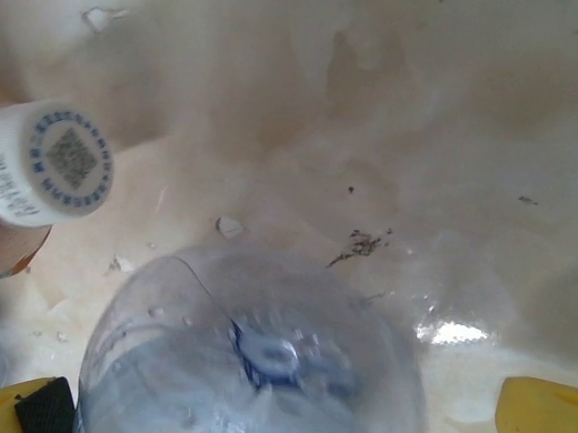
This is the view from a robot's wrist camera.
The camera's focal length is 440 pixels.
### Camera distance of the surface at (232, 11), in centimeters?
The camera is 11 cm from the surface at (232, 11).

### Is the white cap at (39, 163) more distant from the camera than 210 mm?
No.

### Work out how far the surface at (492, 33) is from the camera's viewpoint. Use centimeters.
It's 9 cm away.

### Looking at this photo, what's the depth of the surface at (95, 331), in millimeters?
Around 157 mm.

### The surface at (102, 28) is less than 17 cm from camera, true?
Yes.

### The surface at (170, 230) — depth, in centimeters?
The depth is 14 cm.

